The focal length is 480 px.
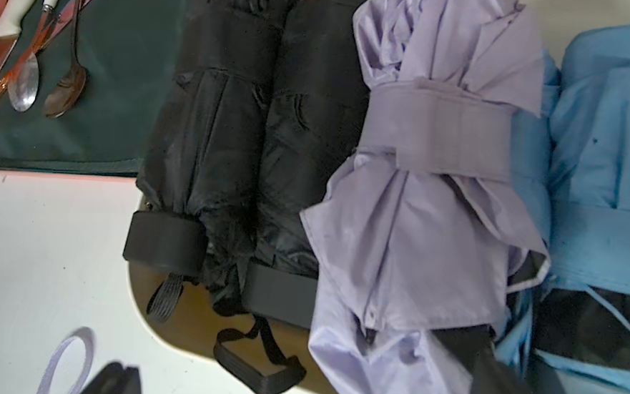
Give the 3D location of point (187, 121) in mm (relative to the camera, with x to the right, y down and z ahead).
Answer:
(-62, -35, 231)

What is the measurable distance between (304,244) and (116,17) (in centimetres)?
29.7

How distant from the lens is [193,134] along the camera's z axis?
0.228m

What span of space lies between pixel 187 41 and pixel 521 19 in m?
0.163

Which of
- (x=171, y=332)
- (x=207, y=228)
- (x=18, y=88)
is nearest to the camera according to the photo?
(x=207, y=228)

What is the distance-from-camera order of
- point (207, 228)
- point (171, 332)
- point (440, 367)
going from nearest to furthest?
point (440, 367) < point (207, 228) < point (171, 332)

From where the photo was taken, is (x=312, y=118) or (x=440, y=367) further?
(x=312, y=118)

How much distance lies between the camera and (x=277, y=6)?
0.785 feet

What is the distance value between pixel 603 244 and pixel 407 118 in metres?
0.097

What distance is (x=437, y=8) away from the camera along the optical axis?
0.196 metres

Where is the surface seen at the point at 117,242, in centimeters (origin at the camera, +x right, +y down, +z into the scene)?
(-14.4, 2.9, 35.7)

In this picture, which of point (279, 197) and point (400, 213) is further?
point (279, 197)

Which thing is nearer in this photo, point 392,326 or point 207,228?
point 392,326

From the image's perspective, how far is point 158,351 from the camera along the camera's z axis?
0.328 metres

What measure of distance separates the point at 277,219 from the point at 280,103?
5.3 centimetres

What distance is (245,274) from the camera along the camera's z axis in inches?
10.25

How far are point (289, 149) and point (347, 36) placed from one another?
5.9cm

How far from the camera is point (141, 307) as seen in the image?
9.85 inches

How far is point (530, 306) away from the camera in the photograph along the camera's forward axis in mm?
228

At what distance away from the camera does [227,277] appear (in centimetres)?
25.7

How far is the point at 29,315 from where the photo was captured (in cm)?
36.5

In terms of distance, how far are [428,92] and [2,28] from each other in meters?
0.438

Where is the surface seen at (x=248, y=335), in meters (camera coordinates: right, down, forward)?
(-0.033, 0.061, 0.250)
